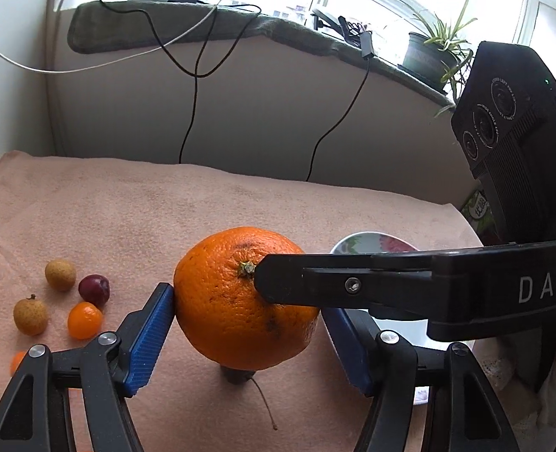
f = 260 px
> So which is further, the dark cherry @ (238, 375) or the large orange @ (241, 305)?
The dark cherry
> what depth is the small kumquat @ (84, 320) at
Around 12.8 cm
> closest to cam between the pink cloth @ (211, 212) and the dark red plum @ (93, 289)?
The dark red plum
